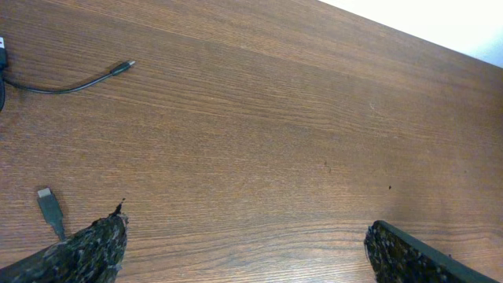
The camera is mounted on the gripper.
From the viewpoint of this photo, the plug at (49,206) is 22 centimeters away.
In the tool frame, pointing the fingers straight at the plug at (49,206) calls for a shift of 18 centimeters left and 7 centimeters down.
